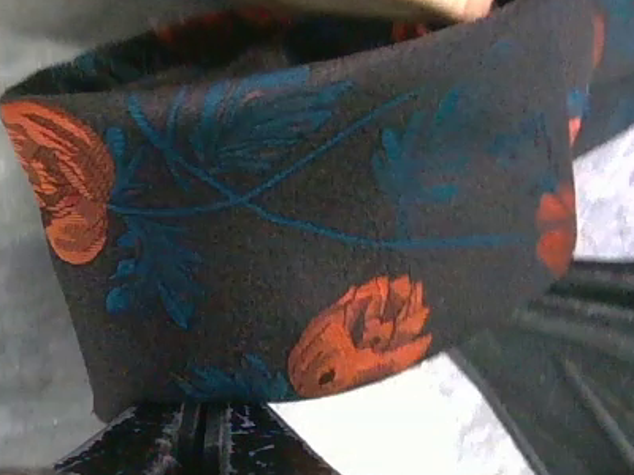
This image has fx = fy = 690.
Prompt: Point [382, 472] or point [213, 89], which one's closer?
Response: point [213, 89]

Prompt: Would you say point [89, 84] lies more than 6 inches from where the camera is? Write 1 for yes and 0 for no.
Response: 0

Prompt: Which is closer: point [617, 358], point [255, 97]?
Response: point [255, 97]

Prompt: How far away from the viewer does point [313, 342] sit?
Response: 3.8 inches

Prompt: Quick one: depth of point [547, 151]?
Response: 4.3 inches

